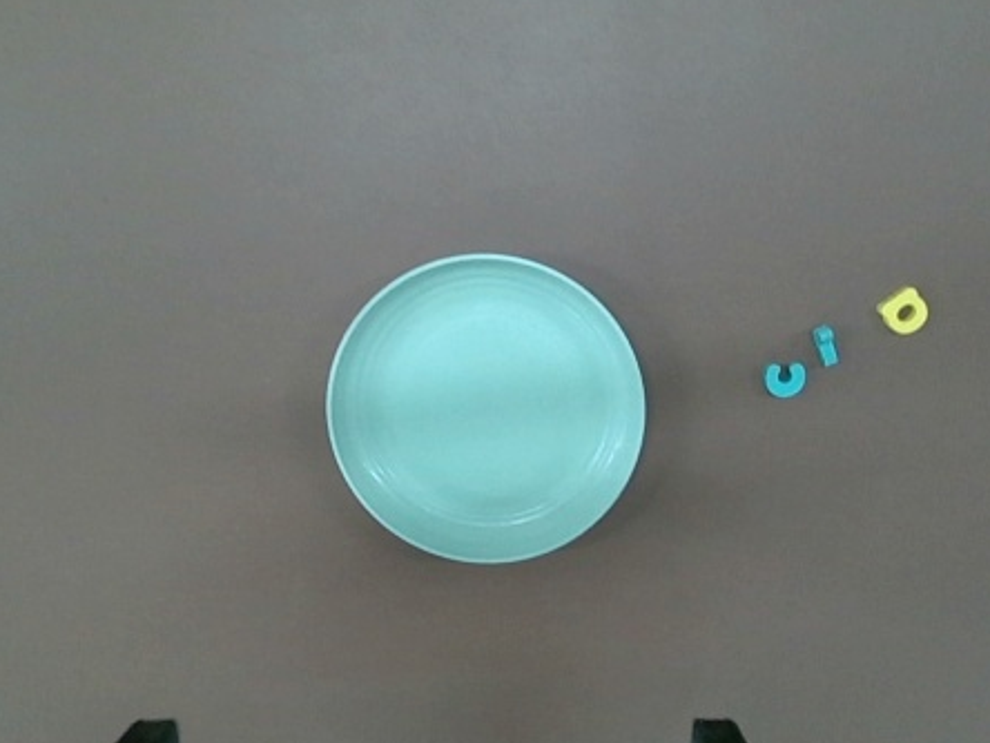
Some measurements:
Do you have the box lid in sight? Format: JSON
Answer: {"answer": false}
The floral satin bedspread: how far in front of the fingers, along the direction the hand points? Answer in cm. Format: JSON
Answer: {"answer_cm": null}
